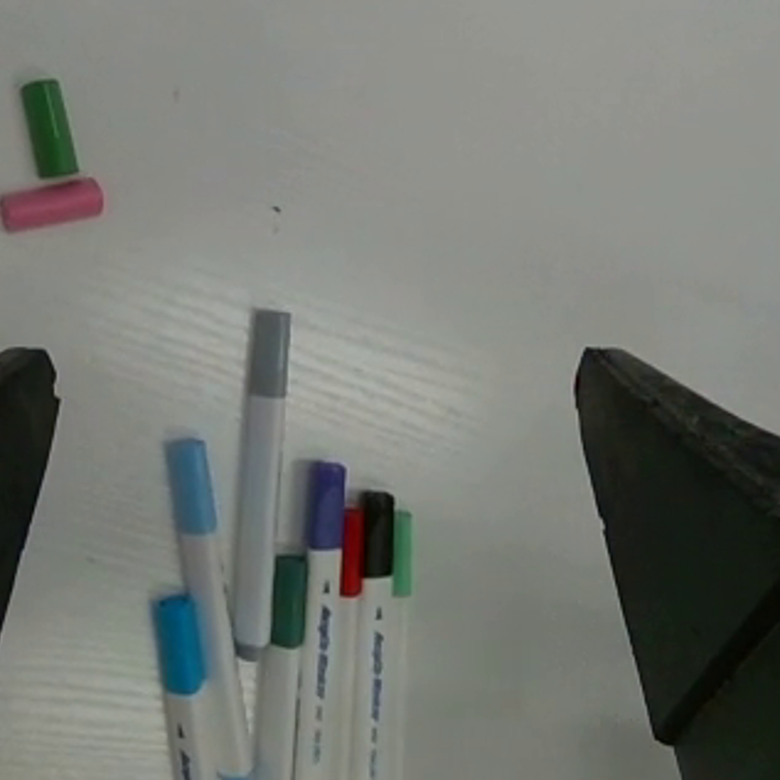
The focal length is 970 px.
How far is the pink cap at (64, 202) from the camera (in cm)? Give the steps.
Actual size ≈ 3.1 cm
Opposite edges: (1, 215), (102, 195)
Size in pixels = √((102 - 1)² + (215 - 195)²) = 103 px
Depth = focal length × actual size / size in pixels = 970 × 3.1 / 103 = 29.2 cm
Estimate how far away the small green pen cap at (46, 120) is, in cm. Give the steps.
Actual size ≈ 3.0 cm
Opposite edges: (38, 82), (59, 176)
Size in pixels = √((59 - 38)² + (176 - 82)²) = 96 px
Depth = focal length × actual size / size in pixels = 970 × 3.0 / 96 = 30.3 cm
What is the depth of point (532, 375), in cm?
40.3
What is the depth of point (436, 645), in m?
0.377
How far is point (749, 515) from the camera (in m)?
0.087
